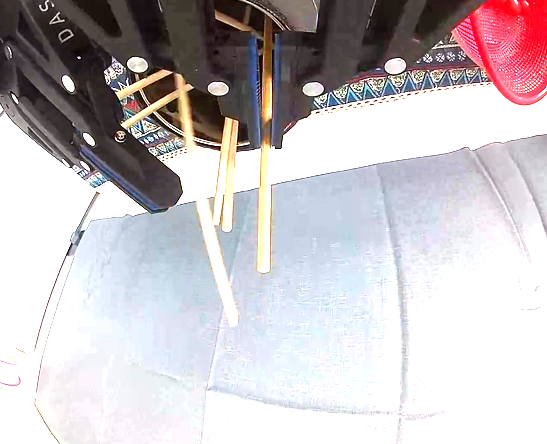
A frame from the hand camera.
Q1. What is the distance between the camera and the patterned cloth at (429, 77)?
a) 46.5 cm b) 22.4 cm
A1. b

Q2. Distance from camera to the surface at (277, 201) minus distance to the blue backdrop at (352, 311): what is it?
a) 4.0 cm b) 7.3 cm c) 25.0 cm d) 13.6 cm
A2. d

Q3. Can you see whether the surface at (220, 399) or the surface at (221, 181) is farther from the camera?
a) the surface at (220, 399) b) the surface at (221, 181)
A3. a

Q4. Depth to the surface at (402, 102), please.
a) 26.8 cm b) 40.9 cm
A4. a

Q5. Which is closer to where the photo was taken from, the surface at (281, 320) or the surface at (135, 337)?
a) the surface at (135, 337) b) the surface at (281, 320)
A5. b

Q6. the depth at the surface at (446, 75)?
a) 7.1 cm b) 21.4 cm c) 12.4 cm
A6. b

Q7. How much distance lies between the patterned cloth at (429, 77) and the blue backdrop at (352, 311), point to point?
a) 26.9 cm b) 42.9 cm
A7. a

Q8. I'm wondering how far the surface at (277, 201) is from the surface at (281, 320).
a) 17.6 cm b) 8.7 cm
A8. a

